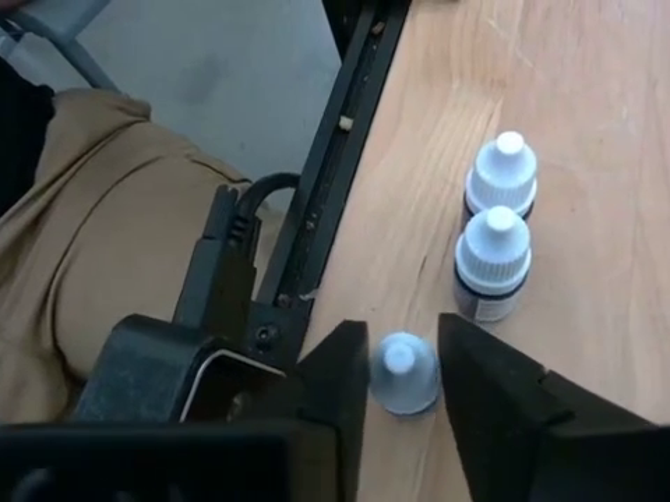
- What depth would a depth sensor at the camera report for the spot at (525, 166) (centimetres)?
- 10.1 cm
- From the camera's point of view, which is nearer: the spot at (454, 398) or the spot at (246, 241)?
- the spot at (454, 398)
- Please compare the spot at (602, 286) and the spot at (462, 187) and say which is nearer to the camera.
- the spot at (602, 286)
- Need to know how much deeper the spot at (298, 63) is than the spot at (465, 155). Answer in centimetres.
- 111.6 cm
